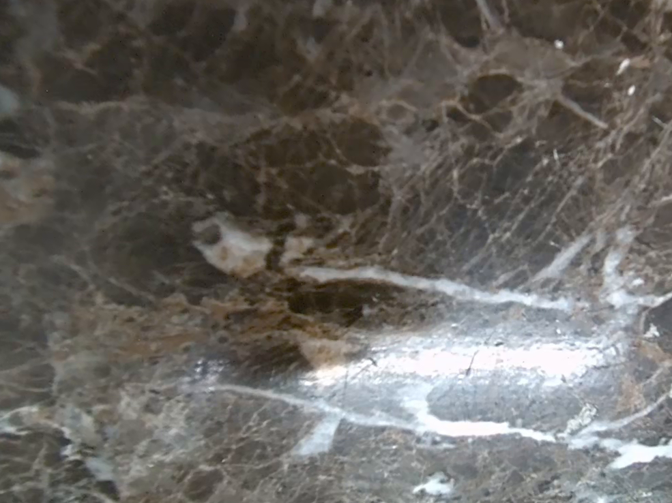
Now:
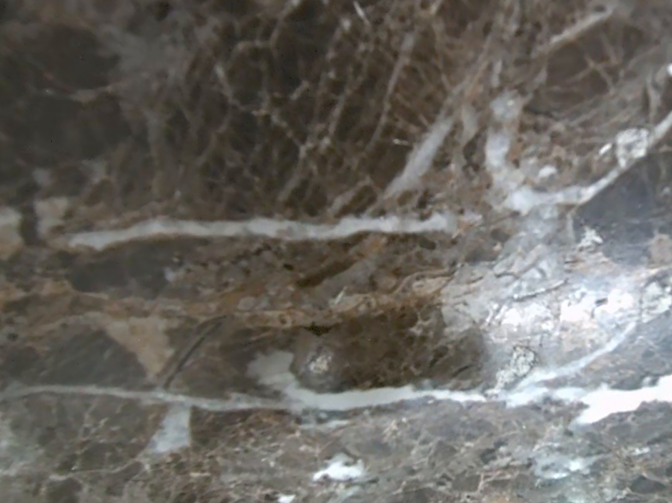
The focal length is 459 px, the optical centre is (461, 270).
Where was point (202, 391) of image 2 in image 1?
[355, 407]
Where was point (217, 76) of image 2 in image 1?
[452, 176]
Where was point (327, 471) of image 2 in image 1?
[425, 486]
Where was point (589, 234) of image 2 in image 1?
[652, 329]
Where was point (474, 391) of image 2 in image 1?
[549, 433]
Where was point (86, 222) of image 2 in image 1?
[320, 259]
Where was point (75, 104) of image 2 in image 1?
[347, 174]
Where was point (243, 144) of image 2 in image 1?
[453, 225]
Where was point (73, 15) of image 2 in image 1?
[371, 114]
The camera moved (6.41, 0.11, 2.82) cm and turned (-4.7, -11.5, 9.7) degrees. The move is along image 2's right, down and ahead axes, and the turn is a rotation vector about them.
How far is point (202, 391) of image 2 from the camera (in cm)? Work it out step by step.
Same point in image 1: (355, 407)
Lens distortion: small, but non-square pixels can throw off triangulation
Depth ≈ 11.0 cm
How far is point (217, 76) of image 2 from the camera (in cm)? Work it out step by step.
Same point in image 1: (452, 176)
Lens distortion: small, but non-square pixels can throw off triangulation
Depth ≈ 8.9 cm
